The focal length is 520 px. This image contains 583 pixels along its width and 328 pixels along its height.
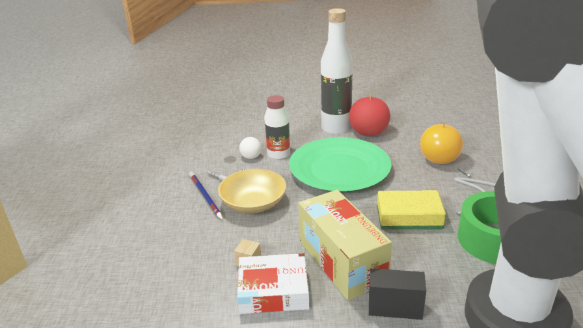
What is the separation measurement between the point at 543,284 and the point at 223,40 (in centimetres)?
120.5

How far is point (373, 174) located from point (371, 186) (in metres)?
0.022

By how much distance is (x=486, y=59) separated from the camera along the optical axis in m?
1.315

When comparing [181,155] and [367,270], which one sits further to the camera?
[181,155]

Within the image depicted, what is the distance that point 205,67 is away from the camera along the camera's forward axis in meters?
1.347

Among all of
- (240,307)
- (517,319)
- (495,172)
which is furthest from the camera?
(495,172)

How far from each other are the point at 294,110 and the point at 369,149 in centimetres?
24.0

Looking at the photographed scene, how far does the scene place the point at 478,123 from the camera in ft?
3.368

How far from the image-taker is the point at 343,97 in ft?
3.201

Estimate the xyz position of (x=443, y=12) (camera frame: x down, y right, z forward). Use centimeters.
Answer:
(-49.5, 49.5, 168.4)

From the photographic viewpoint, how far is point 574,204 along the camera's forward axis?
478mm

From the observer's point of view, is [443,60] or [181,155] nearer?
[181,155]

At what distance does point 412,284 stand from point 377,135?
0.448m

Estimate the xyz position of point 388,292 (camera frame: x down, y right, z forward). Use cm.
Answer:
(14.9, 11.3, 59.9)

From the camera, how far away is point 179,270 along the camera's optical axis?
0.703 meters

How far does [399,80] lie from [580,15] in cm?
85.0

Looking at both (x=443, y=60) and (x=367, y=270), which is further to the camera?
(x=443, y=60)

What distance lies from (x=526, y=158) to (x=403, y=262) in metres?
0.277

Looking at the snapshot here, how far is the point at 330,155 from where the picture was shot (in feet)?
3.076

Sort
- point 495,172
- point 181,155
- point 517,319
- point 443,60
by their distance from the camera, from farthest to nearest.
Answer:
point 443,60 → point 181,155 → point 495,172 → point 517,319

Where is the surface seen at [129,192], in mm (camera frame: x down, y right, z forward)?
(49, -272, 867)

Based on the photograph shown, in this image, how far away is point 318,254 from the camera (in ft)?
2.267

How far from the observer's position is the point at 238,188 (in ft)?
2.785
